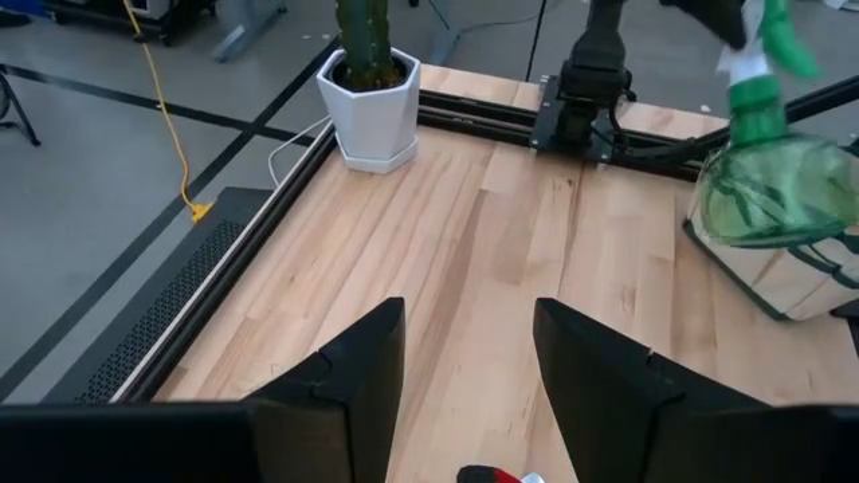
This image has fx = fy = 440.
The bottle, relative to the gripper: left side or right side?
right
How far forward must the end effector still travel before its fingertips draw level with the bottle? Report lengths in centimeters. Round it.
20 centimetres
